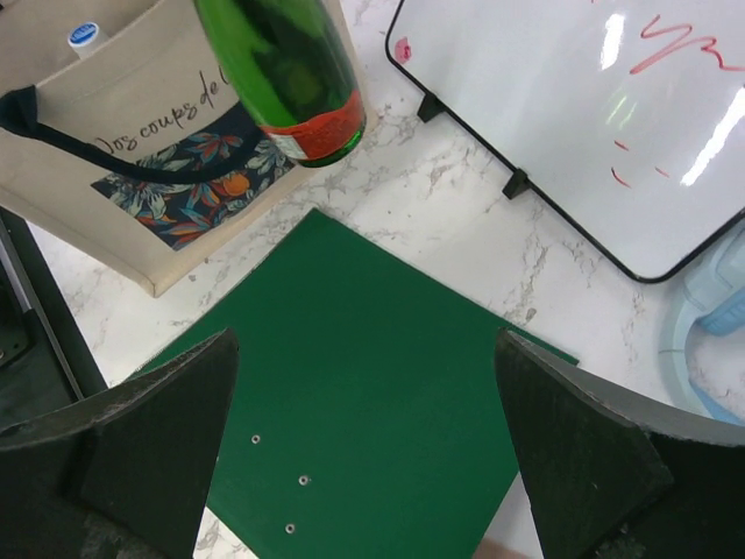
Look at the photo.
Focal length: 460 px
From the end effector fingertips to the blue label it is 41 centimetres.
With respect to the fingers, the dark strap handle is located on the left.
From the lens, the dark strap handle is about 29 centimetres away.
